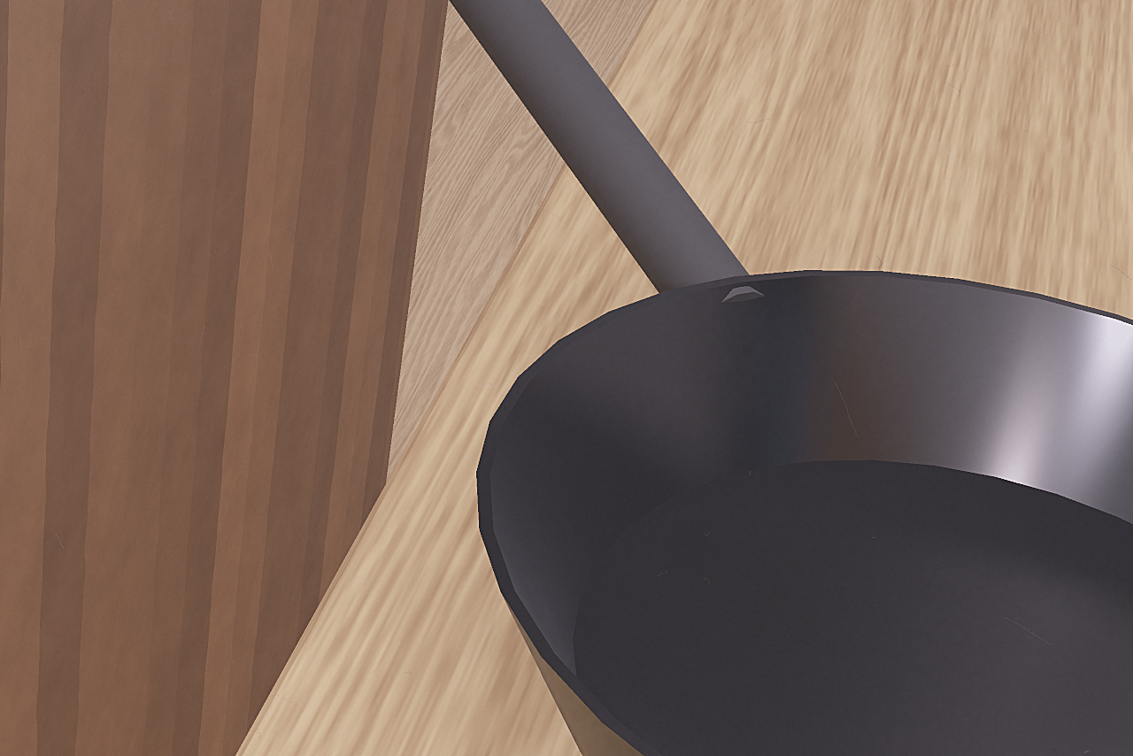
please estimate depth for the spot at [119, 635]
I need it in centimeters. Roughly 140.5 centimetres
Let me know the depth of the spot at [706, 601]. I need it in centimeters. Roughly 54.0 centimetres
camera to the spot at [1095, 474] distance pls
I need it in centimeters. Roughly 60.0 centimetres
For this image, is the camera closer to the spot at [278, 729] or not, when compared with the spot at [959, 412]? Write 1 for yes and 0 for no. 1
which is nearer, the spot at [383, 129] or the spot at [898, 515] The spot at [898, 515]
How much distance lies between the spot at [706, 601] and the spot at [278, 729], point to point? I need it in centimeters. Roughly 10.9 centimetres
What's the distance between the spot at [959, 412] and the spot at [1095, 474]? I need it in centimeters. Roughly 3.8 centimetres
